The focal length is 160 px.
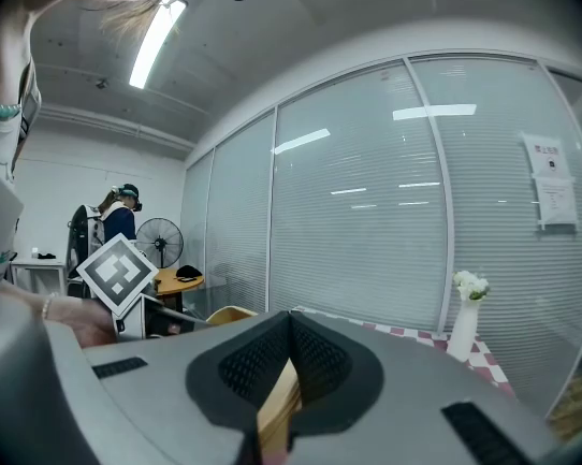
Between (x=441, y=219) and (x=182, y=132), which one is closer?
(x=441, y=219)

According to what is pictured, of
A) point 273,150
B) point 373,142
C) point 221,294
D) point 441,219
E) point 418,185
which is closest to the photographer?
point 441,219

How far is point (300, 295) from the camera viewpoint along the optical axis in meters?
1.002

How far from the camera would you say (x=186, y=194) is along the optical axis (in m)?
2.356

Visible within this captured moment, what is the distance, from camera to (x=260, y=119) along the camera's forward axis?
1.378 m

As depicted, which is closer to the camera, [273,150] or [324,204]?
[324,204]

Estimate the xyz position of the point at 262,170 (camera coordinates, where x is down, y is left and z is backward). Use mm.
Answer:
(-517, 236, -1287)

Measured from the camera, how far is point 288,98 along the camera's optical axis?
3.775 ft

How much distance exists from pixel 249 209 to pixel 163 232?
1.779 metres

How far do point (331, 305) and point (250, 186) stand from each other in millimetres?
1120

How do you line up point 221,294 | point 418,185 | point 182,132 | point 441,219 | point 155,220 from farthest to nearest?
1. point 182,132
2. point 155,220
3. point 221,294
4. point 418,185
5. point 441,219

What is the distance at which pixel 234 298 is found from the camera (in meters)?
1.423

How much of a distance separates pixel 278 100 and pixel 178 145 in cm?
206.2

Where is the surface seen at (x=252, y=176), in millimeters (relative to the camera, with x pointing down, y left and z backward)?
(-486, 332, -1351)

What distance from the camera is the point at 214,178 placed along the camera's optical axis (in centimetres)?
178.6

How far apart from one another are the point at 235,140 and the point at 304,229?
4.402 ft

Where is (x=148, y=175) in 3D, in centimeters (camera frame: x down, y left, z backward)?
(-94.4, 234.1, -209.3)

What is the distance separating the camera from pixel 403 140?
68.2 cm

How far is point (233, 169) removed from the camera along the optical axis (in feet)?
5.082

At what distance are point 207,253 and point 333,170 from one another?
5.292 ft

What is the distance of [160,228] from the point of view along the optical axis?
209.9 centimetres

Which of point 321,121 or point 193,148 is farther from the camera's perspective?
point 193,148

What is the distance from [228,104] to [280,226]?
2.012 m
